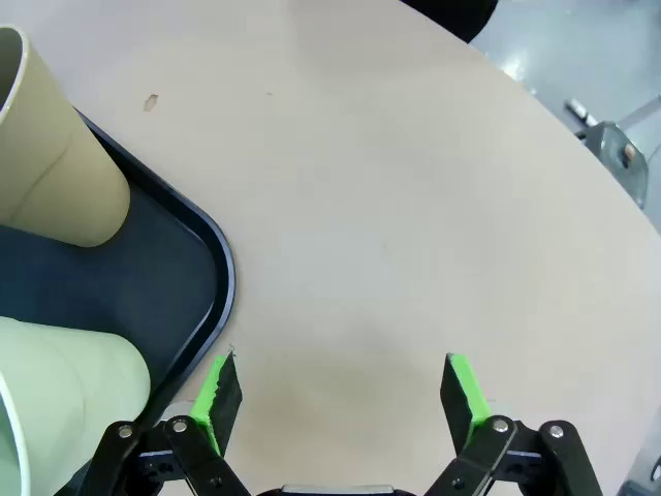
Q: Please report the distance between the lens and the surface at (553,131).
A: about 12.0 in
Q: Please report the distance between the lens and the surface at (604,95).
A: about 57.4 in
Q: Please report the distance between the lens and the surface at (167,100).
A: about 10.2 in
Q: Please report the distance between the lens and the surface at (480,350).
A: about 10.2 in
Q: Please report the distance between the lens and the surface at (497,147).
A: about 11.4 in
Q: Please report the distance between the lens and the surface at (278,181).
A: about 10.3 in
